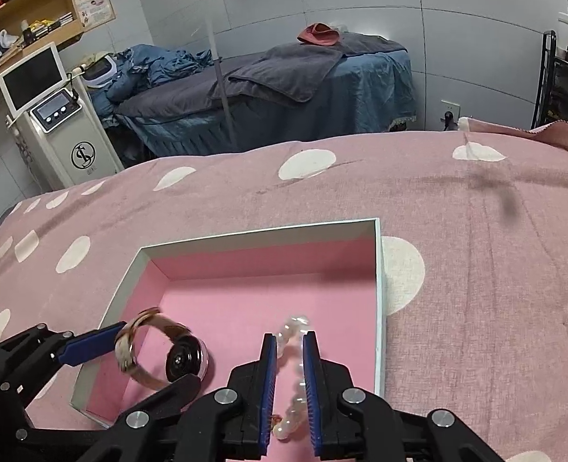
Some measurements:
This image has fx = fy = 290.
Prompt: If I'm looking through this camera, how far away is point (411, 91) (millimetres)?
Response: roughly 855 mm

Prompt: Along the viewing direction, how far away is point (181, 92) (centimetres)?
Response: roughly 106.4 cm

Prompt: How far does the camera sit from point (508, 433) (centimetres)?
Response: roughly 8.6 cm

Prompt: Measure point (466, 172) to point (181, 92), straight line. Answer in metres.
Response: roughly 1.153 m

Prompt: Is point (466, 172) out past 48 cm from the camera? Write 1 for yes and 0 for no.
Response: 0

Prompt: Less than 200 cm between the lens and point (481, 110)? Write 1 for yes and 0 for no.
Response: 1

